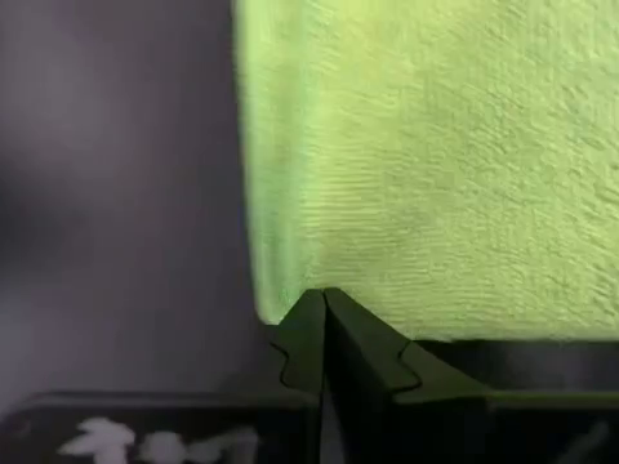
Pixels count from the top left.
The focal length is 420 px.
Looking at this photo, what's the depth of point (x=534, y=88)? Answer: approximately 11.9cm
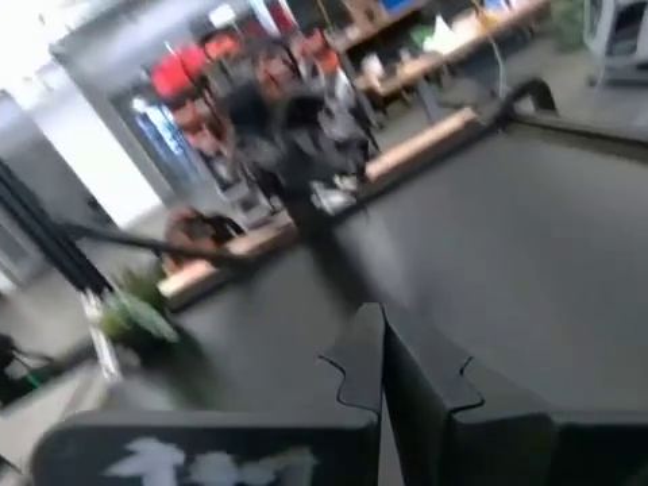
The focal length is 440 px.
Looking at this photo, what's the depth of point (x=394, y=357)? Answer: approximately 8.4cm
